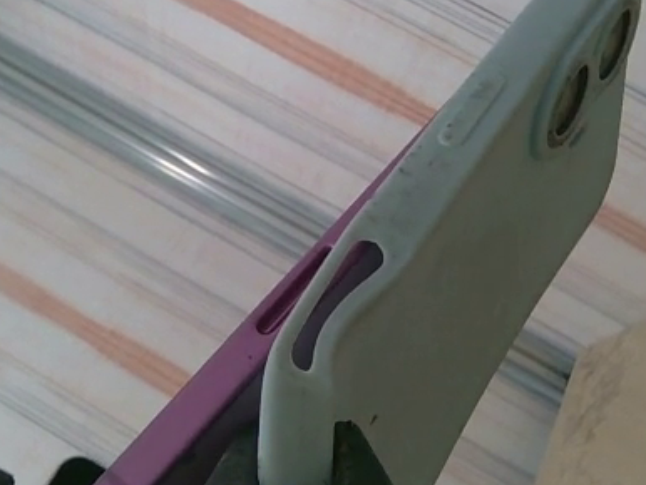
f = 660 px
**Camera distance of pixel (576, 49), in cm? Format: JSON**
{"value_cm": 12.0}

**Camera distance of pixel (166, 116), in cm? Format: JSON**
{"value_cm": 85.1}

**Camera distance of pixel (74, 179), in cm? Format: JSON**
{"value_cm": 87.0}

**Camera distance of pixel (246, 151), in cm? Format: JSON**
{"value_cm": 82.9}

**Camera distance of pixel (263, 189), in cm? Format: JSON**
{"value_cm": 87.8}

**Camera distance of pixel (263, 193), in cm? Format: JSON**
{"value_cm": 87.8}

